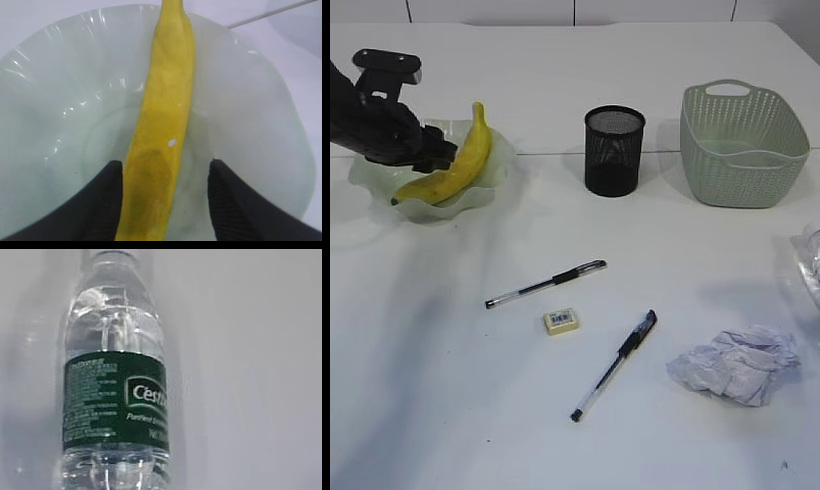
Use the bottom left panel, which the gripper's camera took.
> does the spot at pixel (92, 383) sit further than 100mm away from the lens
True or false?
true
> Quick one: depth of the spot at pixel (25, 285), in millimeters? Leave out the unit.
379
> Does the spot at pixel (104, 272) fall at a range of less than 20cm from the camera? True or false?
false
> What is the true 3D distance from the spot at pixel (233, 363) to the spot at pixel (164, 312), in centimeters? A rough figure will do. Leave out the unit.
6
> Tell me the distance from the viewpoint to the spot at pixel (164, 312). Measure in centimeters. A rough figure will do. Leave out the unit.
39
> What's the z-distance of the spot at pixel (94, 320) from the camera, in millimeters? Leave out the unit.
328
